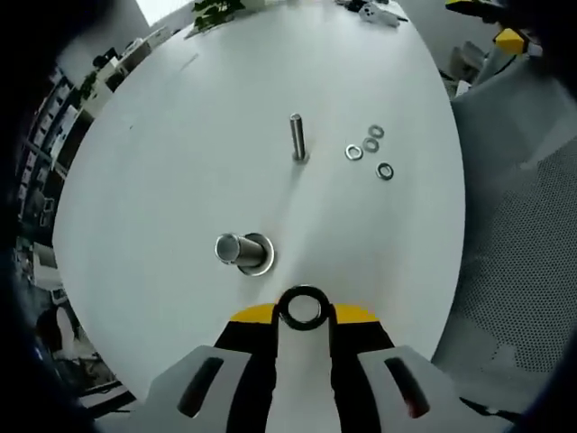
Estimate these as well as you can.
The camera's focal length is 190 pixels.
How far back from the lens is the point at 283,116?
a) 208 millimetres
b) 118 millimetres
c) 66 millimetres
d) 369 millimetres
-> a)
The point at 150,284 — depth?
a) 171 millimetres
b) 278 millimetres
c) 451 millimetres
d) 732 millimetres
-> a)
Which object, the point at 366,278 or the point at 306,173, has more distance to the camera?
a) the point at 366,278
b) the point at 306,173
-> b)
